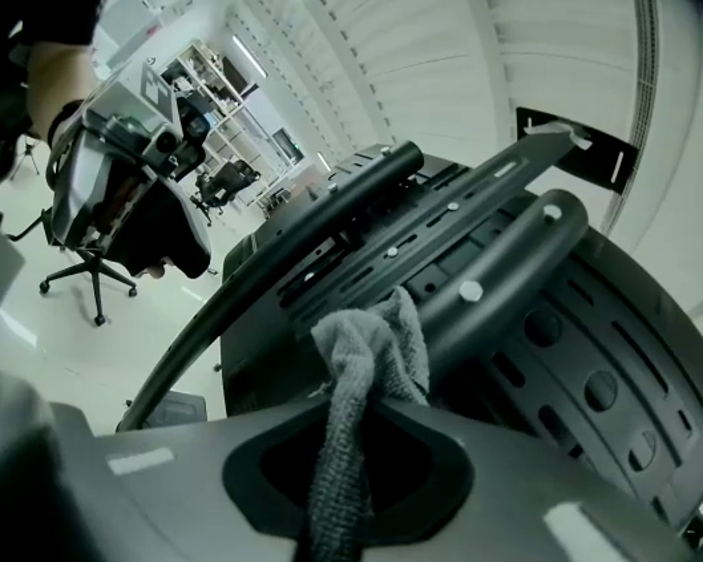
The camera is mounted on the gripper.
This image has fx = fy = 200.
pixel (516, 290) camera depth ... 99 mm
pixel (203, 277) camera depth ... 2013 mm
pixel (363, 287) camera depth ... 205 mm
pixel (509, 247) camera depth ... 110 mm
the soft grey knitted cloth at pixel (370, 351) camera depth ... 98 mm
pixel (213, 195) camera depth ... 2564 mm
